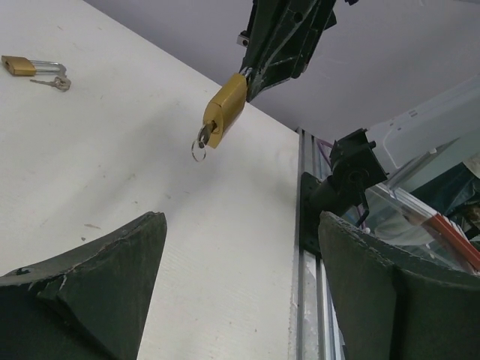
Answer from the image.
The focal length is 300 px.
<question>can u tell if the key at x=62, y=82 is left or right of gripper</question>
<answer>It's left for the key at x=62, y=82.</answer>
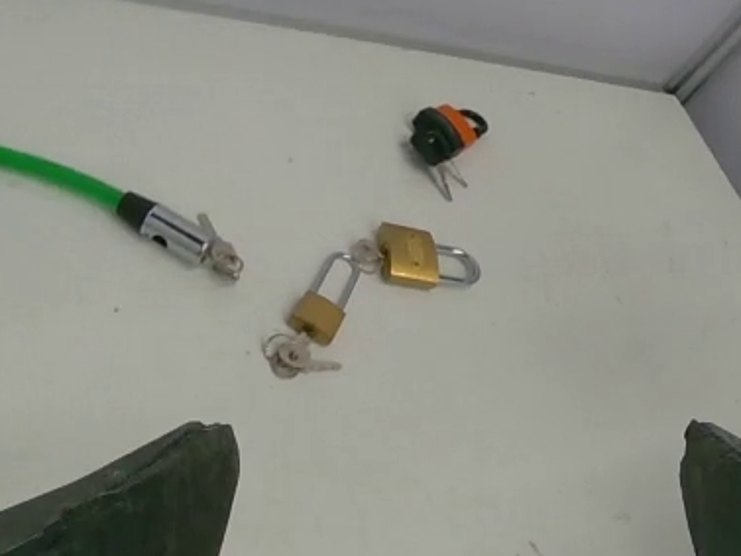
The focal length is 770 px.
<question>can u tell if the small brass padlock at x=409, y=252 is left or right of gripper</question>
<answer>It's left for the small brass padlock at x=409, y=252.</answer>
